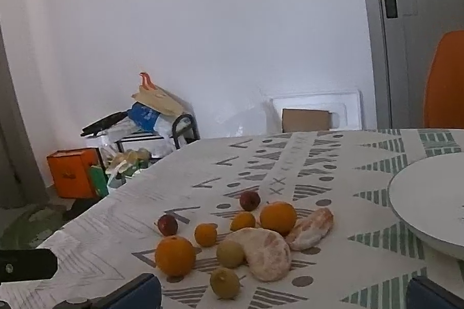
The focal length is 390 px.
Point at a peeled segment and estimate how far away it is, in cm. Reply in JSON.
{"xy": [265, 248], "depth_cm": 35.8}
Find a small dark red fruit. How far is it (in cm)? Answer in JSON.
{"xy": [166, 225], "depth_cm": 42.8}
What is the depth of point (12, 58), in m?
2.136
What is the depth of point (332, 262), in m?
0.346
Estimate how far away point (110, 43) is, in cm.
207.9
